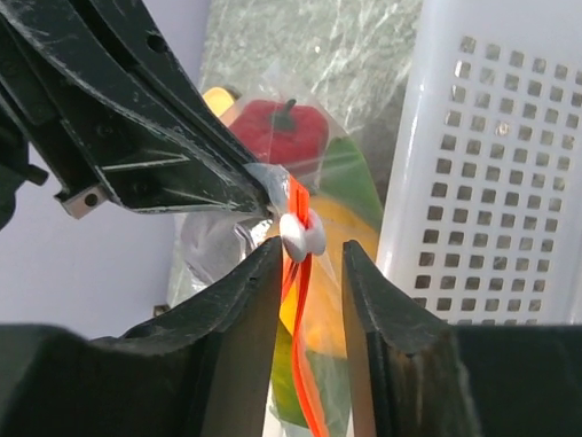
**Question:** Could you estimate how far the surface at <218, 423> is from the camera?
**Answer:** Approximately 7.1 cm

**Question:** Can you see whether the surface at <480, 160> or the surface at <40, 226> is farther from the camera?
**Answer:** The surface at <40, 226>

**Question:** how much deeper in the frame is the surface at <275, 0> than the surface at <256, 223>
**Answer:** Approximately 31.9 cm

